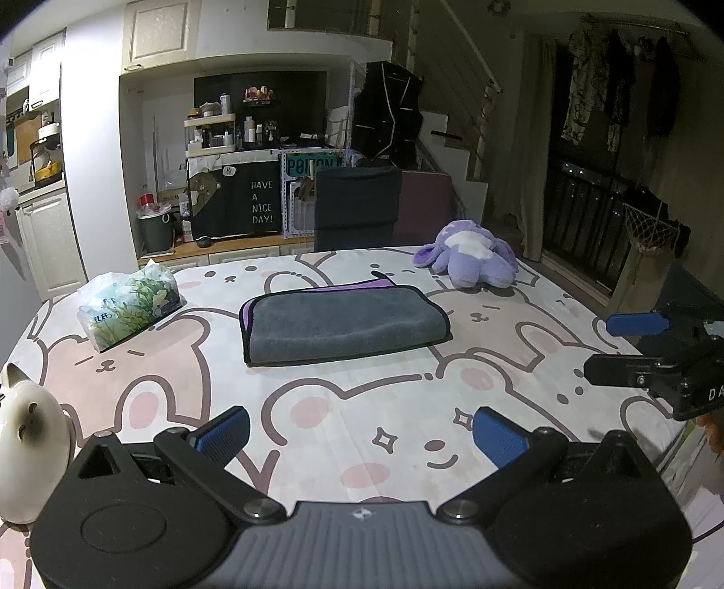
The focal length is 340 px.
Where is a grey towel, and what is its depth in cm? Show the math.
Pixel: (344, 324)
Edge pixels: (242, 337), (435, 303)
Apparent size = sqrt((435 - 242)**2 + (337 - 303)**2) = 196 px
True size ~ 30.4 cm
Distance from the camera = focal length * true size / apparent size = 340 * 30.4 / 196 = 52.7 cm
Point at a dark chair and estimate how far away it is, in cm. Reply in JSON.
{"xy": [358, 206], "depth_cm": 132.8}
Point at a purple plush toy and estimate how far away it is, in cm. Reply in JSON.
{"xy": [471, 261], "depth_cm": 62.9}
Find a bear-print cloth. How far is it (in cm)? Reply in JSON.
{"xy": [362, 408], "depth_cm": 38.9}
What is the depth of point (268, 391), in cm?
39.8
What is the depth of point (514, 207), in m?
2.932
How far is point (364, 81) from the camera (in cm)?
164.9
